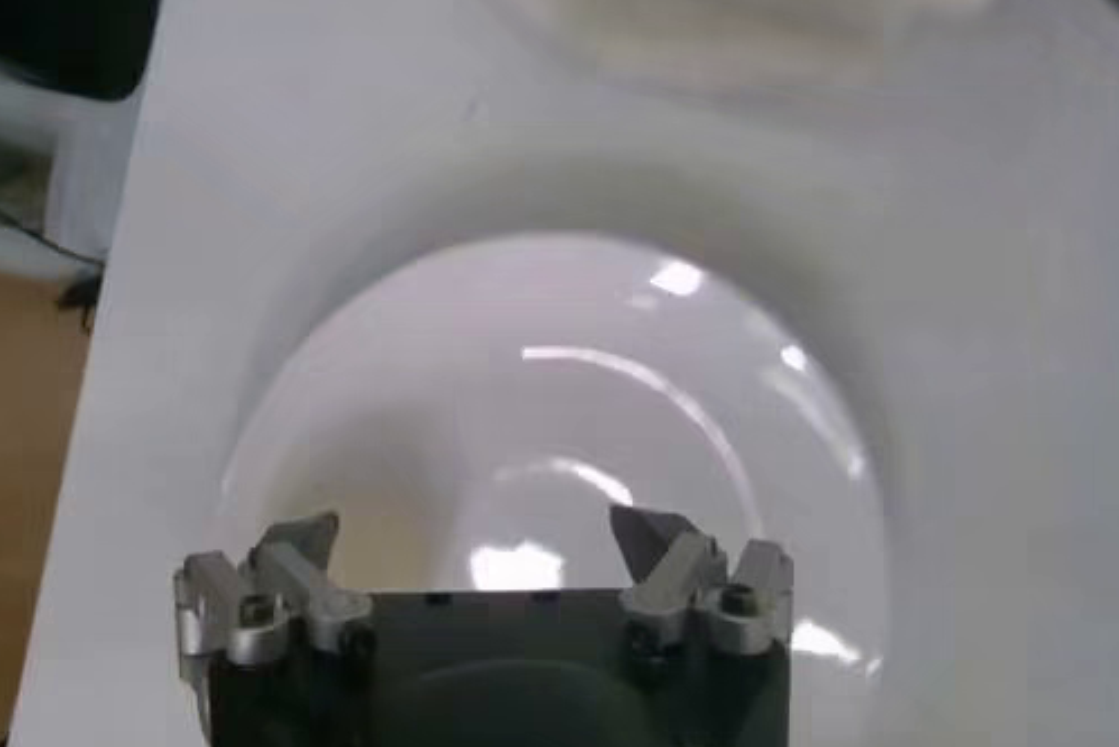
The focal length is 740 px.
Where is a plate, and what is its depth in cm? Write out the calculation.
Location: (563, 393)
Endpoints: (298, 352), (881, 552)
Apparent size = sqrt((881 - 298)^2 + (552 - 352)^2) = 616 px
Physical size ≈ 28.9 cm
Depth = focal length * physical size / apparent size = 740 * 28.9 / 616 = 34.7 cm
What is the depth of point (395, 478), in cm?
35.9
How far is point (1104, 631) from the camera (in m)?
0.371
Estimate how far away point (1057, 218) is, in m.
0.374
